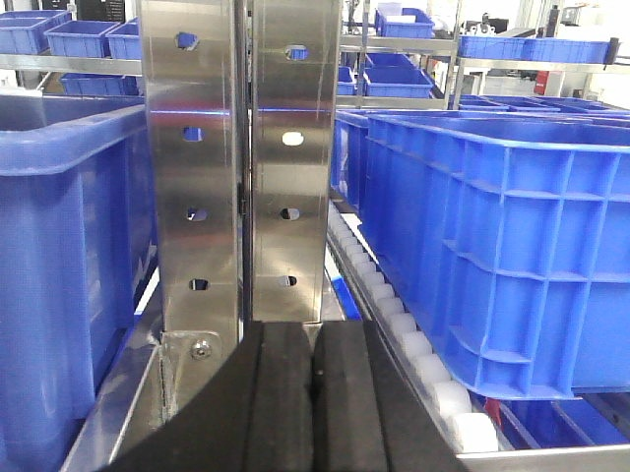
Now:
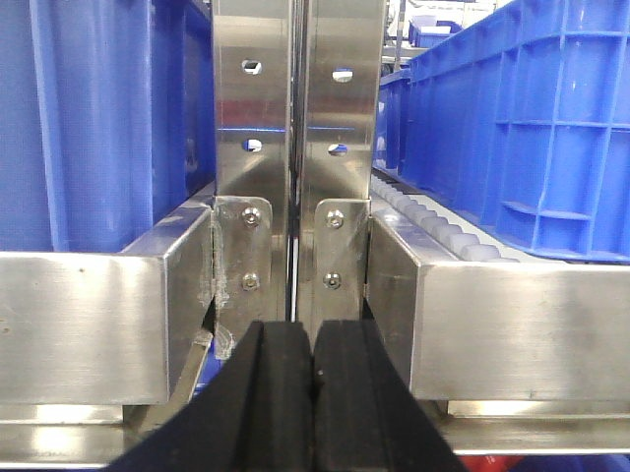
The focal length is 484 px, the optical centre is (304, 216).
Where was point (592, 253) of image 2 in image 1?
[531, 391]
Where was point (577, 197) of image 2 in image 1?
[517, 339]
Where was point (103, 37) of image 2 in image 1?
[29, 249]
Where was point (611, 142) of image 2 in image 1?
[549, 293]
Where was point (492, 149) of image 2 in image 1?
[440, 263]
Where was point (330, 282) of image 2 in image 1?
hidden
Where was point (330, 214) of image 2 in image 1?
hidden
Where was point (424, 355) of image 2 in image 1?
out of view
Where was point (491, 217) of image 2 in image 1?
[441, 331]
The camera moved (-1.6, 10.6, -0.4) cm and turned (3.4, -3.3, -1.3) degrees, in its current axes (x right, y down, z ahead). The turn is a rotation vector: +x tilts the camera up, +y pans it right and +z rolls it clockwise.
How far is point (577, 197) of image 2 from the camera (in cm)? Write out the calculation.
Match in image 1: (517, 339)
Lens distortion: small
With the camera's turn undone = (517, 339) rotated by (-3.4, 3.3, 1.3) degrees = (552, 379)
Shift in y = 379 − 197 = 182 px
Pixels from centre = 379 − 216 = 163 px
Depth = (focal length × move down − pixels from centre × move ahead) / shift = (484 × 10.6 − 163 × (-0.4)) / 182 = (5130.4 − (-65.2)) / 182 = 5195.6 / 182 = 28.5 cm
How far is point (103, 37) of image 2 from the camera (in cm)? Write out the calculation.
Match in image 1: (29, 249)
Lens distortion: small
With the camera's turn undone = (29, 249) rotated by (-3.4, 3.3, 1.3) degrees = (62, 271)
Shift in y = 271 − 37 = 234 px
Pixels from centre = 271 − 216 = 55 px
Depth = (focal length × move down − pixels from centre × move ahead) / shift = (484 × 10.6 − 55 × (-0.4)) / 234 = (5130.4 − (-22)) / 234 = 5152.4 / 234 = 22.0 cm
